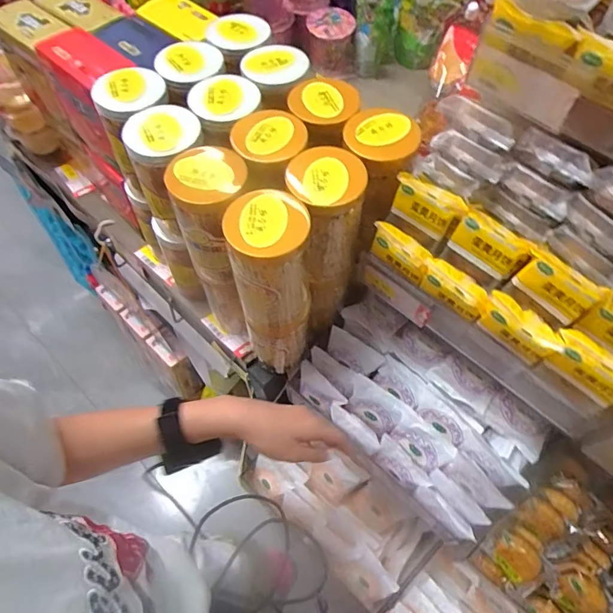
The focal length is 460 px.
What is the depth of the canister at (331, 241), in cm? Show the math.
Endpoints: (304, 150), (331, 325)
Physical size ≈ 22.2 cm
Size in the image = √((331 − 304)² + (325 − 150)²) = 177 px
Distance = focal length × physical size / size in the image = 460 × 22.2 / 177 = 57.7 cm
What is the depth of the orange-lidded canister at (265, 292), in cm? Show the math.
Endpoints: (266, 189), (265, 365)
Physical size ≈ 21.0 cm
Size in the image = √((266 − 265)² + (365 − 189)²) = 176 px
Distance = focal length × physical size / size in the image = 460 × 21.0 / 176 = 54.9 cm
